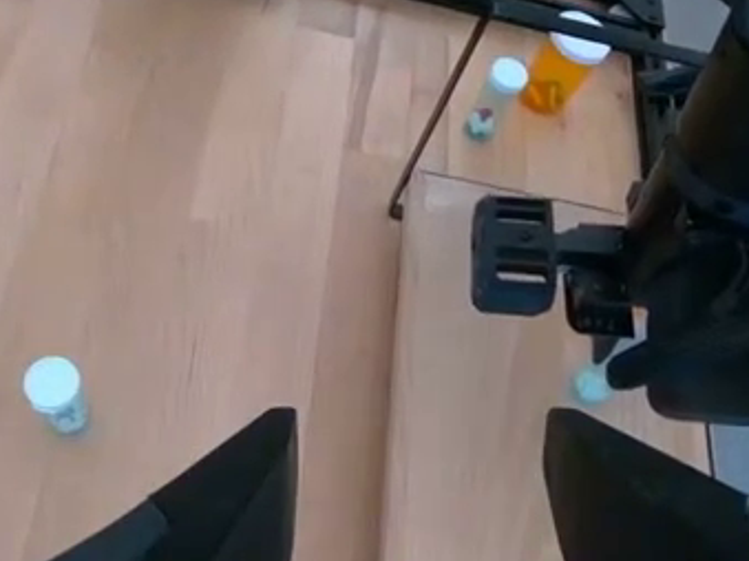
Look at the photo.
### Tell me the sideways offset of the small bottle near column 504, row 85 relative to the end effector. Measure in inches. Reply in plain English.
Roughly 3.9 inches to the right for the small bottle near column 504, row 85.

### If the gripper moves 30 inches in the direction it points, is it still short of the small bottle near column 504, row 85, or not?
No.

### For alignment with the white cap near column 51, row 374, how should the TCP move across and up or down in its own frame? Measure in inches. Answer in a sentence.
The alignment correction needed for the white cap near column 51, row 374 in the gripper frame is 6.2 inches to the left and 3.6 inches down.

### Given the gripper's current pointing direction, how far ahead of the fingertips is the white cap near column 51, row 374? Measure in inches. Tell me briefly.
8.7 inches forward.

